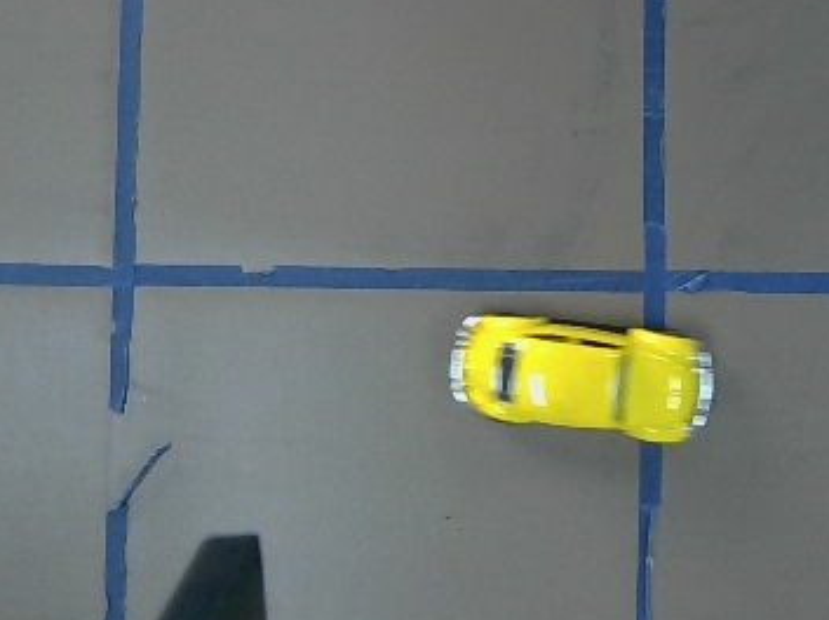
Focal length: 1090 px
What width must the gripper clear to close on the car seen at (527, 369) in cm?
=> 4.4
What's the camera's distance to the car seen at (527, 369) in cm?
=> 47.4
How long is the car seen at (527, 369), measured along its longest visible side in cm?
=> 12.0
